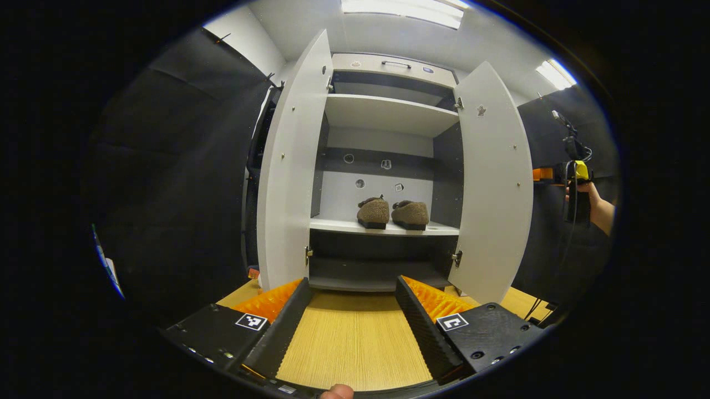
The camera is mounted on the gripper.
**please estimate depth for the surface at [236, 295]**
46.4cm

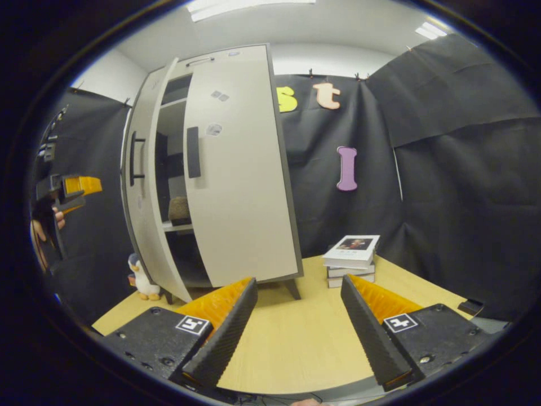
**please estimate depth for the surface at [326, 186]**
97.9cm

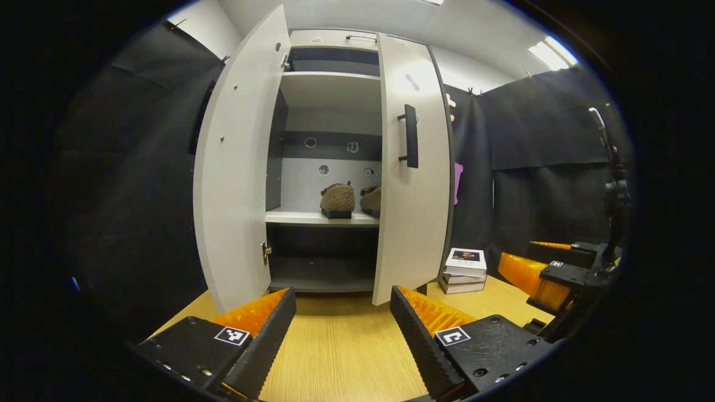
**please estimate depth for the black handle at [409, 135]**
33.9cm

